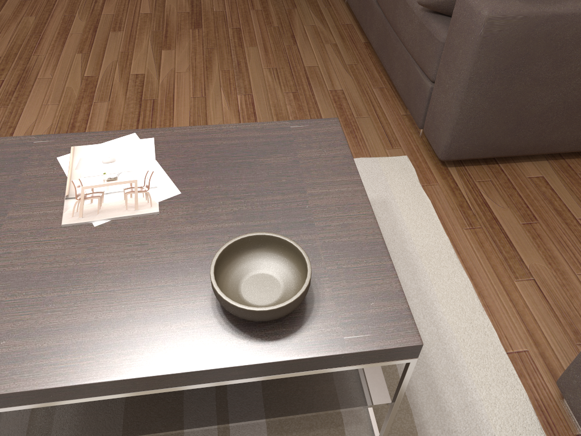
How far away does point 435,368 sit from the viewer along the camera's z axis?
1.63m

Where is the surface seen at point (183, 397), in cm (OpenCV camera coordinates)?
(-27, 45, 126)

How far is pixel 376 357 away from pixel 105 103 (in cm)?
221

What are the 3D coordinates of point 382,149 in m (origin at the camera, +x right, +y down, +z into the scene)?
(0.45, -0.34, 2.47)

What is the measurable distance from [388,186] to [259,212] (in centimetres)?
108

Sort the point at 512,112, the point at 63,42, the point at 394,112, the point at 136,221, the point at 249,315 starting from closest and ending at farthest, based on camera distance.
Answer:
the point at 249,315, the point at 136,221, the point at 512,112, the point at 394,112, the point at 63,42

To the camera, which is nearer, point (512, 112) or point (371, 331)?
point (371, 331)

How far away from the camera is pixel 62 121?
2.56 metres

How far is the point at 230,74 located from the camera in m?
2.96

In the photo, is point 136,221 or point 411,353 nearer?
point 411,353

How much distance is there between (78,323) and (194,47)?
2478mm

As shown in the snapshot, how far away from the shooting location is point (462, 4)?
1.98 meters

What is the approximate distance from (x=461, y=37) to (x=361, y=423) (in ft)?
4.92

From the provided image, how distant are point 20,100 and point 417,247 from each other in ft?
7.20

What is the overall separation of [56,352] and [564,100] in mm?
2151

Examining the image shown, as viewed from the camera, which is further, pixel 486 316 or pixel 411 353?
pixel 486 316

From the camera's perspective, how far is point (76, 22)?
338 cm

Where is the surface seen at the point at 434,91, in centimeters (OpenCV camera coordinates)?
(66, -58, 230)

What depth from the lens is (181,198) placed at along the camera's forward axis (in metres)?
1.36

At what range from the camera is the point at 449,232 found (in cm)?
208

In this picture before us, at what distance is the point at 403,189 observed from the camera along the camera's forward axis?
88.4 inches

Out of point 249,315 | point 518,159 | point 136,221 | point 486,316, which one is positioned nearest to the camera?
point 249,315

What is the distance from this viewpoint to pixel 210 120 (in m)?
2.61
